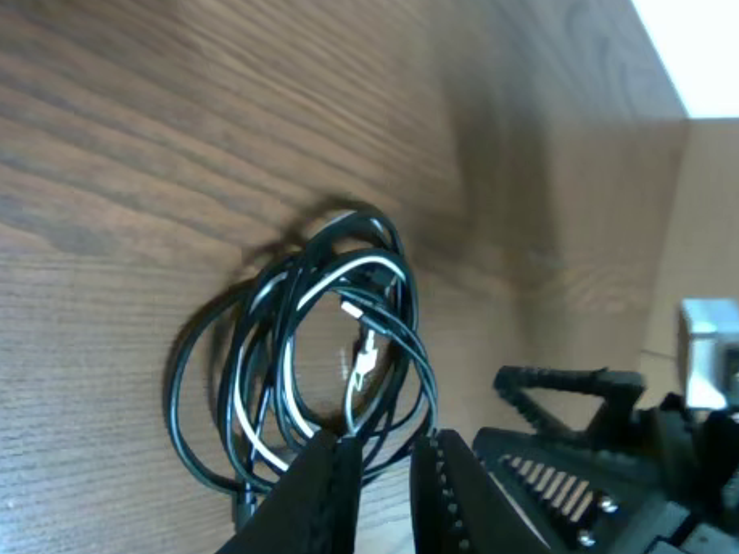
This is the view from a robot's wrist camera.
Please report the distance between the lens and pixel <126, 29>.
A. 10.0 centimetres
B. 5.3 centimetres
C. 36.6 centimetres
D. 19.2 centimetres
D. 19.2 centimetres
Which is the more faraway one, pixel <630, 272> or pixel <586, 483>?
A. pixel <586, 483>
B. pixel <630, 272>
B. pixel <630, 272>
depth from camera for pixel <20, 535>
A. 30.1 centimetres
B. 19.6 centimetres
C. 12.8 centimetres
D. 46.3 centimetres
B. 19.6 centimetres
